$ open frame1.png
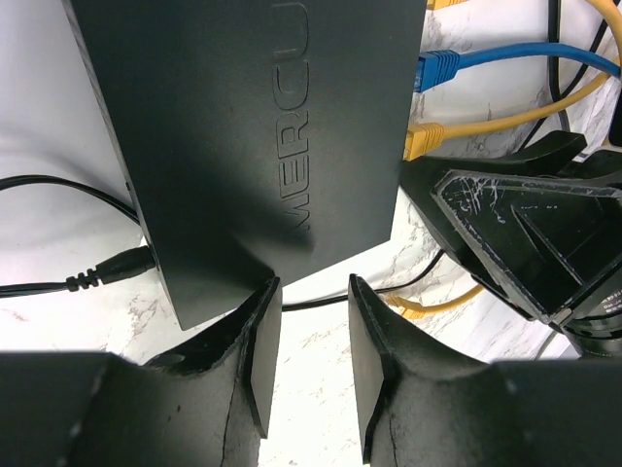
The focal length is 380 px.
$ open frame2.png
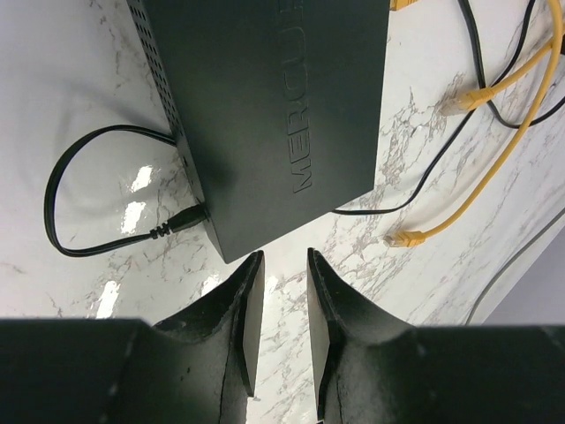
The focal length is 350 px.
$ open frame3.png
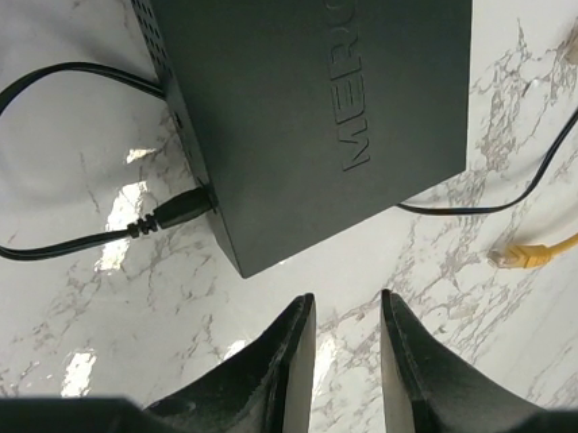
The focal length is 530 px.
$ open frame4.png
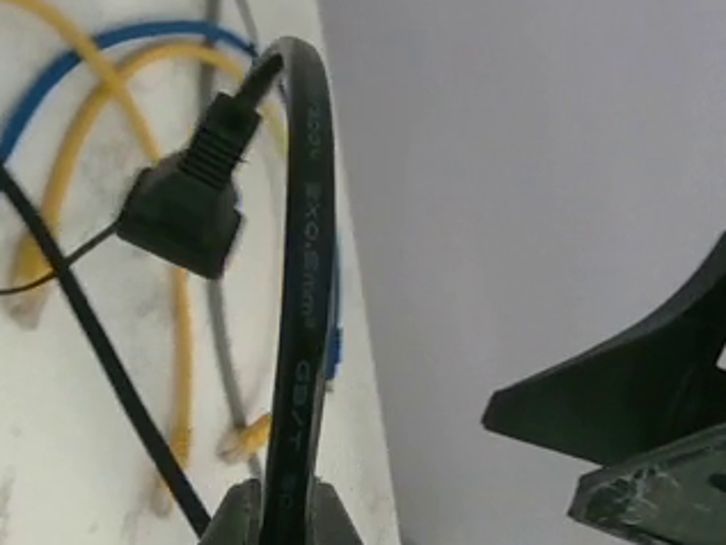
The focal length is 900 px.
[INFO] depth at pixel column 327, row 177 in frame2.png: 181 mm
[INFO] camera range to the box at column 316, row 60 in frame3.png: 153 mm
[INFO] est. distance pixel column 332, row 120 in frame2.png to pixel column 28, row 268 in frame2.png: 151 mm
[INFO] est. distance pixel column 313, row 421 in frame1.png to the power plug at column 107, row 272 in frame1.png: 245 mm
